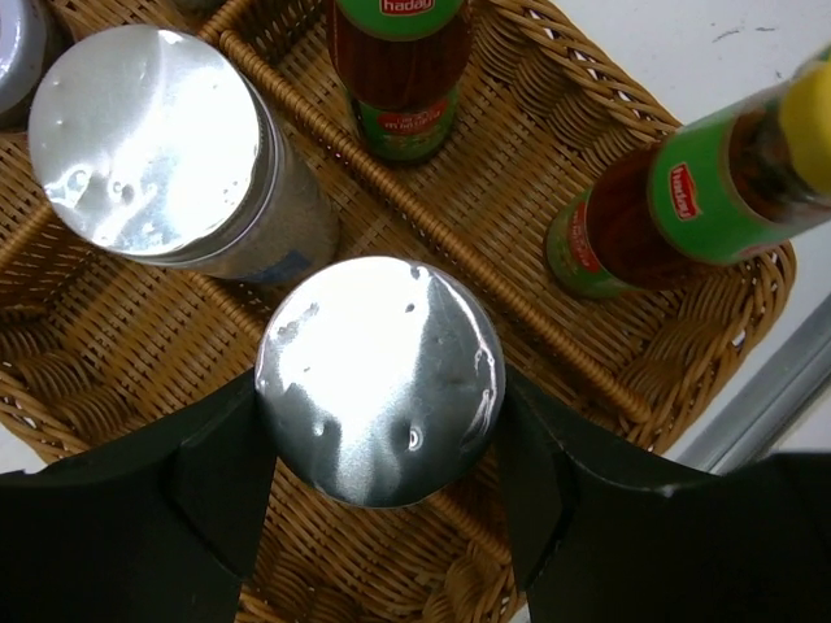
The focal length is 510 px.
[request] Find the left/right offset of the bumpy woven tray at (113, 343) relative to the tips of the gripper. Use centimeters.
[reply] 15.4 centimeters left.
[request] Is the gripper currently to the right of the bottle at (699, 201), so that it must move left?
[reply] Nope.
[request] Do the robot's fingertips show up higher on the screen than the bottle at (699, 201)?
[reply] Nope.
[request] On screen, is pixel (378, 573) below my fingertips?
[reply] Yep.
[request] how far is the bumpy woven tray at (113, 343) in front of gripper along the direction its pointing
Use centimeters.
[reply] 8.0 centimeters.
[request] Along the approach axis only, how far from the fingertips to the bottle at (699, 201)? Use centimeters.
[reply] 2.1 centimeters.
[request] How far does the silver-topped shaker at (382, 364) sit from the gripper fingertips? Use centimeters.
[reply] 3.8 centimeters.
